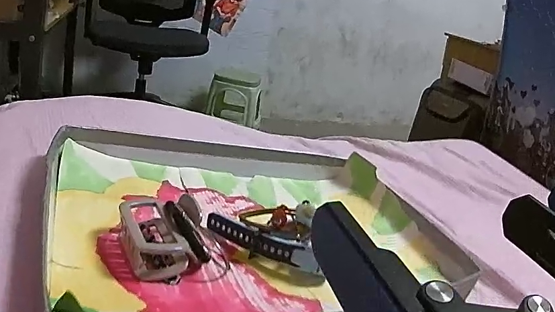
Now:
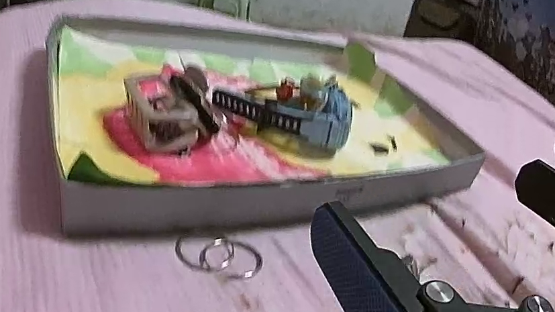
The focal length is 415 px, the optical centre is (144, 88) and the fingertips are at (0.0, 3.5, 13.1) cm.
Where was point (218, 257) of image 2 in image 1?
out of view
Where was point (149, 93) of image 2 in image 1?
[143, 219]
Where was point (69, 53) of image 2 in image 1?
[69, 167]
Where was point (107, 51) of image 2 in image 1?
[108, 165]
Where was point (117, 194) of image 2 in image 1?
out of view
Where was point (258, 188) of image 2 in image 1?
out of view
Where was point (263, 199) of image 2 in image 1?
out of view
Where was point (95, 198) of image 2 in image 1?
out of view
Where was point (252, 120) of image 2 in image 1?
[245, 246]
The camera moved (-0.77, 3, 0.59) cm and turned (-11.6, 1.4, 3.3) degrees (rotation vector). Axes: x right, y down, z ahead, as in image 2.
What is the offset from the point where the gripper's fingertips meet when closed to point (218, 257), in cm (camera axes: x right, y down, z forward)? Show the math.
Match in image 1: out of view, so can't triangulate
Estimated depth ≈ 18.7 cm
Right of the camera ≈ 3.6 cm
Down from the camera ≈ 8.2 cm
Offset = (right, down, depth) - fingertips = (3.6, 8.2, 18.7) - (0.0, 3.5, 13.1) = (3.6, 4.7, 5.6) cm
Between the fingers? no
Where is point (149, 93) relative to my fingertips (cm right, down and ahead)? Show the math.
Match in image 1: (143, 219)
Lens distortion: too large to triangulate
Estimated depth ≈ 27.8 cm
Right of the camera = (x - centre x) × depth / focal length = (149 - 144) × 27.8 / 415 = 0.3 cm
Down from the camera = (y - centre y) × depth / focal length = (93 - 88) × 27.8 / 415 = 0.3 cm
Offset = (right, down, depth) - fingertips = (0.3, 0.3, 27.8) - (0.0, 3.5, 13.1) = (0.3, -3.2, 14.7) cm
Between the fingers? no
